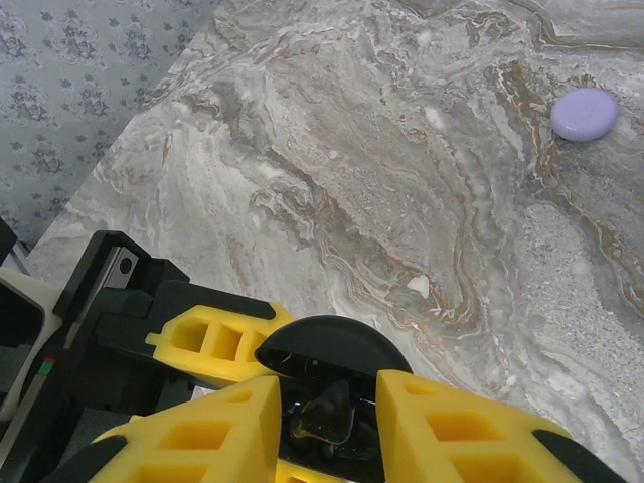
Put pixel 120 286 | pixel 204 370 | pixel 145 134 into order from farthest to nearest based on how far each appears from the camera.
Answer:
1. pixel 145 134
2. pixel 120 286
3. pixel 204 370

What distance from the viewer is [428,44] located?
0.44 metres

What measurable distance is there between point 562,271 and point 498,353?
8.5cm

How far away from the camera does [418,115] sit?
41.8cm

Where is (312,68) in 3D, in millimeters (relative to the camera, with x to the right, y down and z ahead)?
(-14, -222, 501)

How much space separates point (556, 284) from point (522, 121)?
159 mm

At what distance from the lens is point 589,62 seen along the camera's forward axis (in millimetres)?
366

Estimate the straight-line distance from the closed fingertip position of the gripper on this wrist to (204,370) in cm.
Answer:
4.4

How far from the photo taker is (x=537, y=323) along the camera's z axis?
31.2 centimetres

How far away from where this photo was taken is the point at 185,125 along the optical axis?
0.56 m

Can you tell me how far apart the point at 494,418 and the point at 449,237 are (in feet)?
1.02

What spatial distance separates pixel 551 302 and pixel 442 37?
310mm

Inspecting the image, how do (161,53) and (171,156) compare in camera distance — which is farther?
(161,53)

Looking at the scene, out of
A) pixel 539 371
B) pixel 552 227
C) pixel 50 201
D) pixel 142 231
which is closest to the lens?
pixel 539 371

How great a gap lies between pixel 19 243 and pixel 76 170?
0.15 meters

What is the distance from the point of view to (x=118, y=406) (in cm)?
12.8

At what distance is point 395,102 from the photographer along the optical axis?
0.43 meters

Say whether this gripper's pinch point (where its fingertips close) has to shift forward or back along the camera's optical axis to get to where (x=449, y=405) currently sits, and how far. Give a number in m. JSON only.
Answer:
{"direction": "back", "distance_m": 0.022}

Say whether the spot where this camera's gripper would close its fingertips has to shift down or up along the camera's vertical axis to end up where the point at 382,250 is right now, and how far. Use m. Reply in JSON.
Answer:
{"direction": "up", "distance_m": 0.028}

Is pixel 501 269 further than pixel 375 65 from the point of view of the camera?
No

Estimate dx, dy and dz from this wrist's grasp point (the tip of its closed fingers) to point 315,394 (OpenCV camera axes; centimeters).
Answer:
(-0.3, 0.7, 1.5)

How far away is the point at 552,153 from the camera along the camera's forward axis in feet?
1.15

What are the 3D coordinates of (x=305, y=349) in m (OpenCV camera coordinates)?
(-0.005, 0.028, 0.103)

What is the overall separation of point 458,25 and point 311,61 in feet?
0.59

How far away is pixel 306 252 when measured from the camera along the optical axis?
415 millimetres

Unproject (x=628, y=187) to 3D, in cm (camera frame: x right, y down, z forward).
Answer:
(25.0, -4.5, 31.9)

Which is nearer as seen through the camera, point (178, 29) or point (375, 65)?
point (375, 65)
